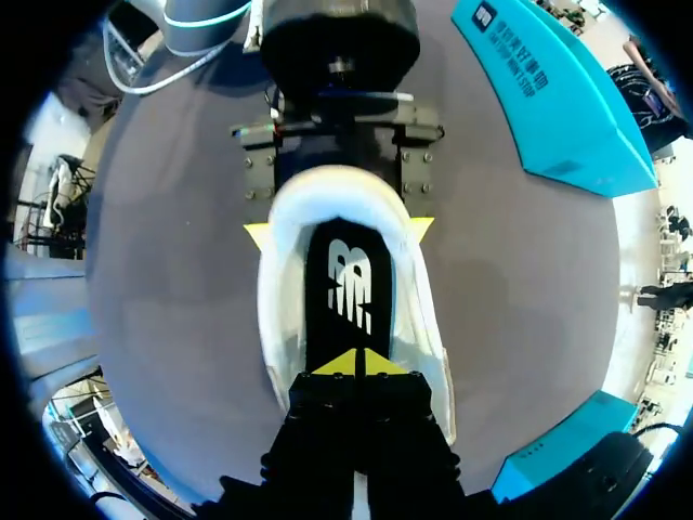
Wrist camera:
Q1. How far off is the black insole @ x=350, y=286 from whoever took this picture, in mm?
A1. 141

Q2. Distance from camera: which is greater, the point at x=355, y=98 or the point at x=185, y=355?
A2. point at x=185, y=355

Q3. Tell me the distance from the camera to the point at x=517, y=342. [mm]
A3. 199

Q4. What's the depth to the point at x=429, y=190, in mm?
A4. 131

Q5. What is the depth value of the point at x=465, y=230, in mm?
A5. 193

Q6. From the camera, how far is the point at x=466, y=193, in mm?
A6. 194

Q7. How far from the camera would you say the point at x=557, y=257 is, in mm?
A7. 206

Q8. So how far is the point at x=429, y=190 from the black insole @ x=350, y=286, in mm?
A8. 78

